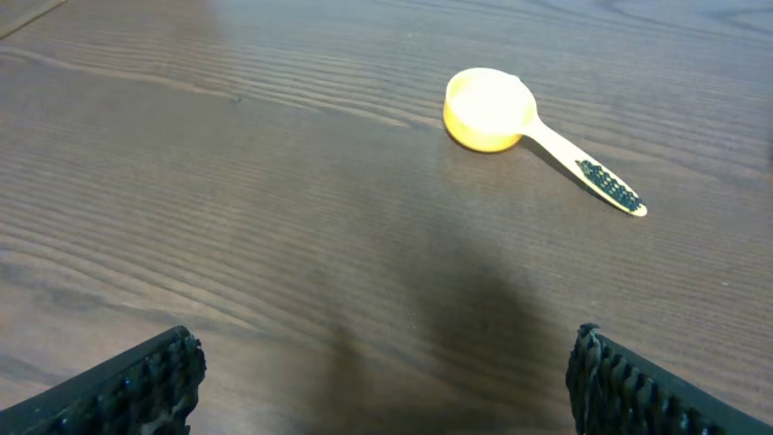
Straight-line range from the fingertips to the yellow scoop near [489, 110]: 223 mm.
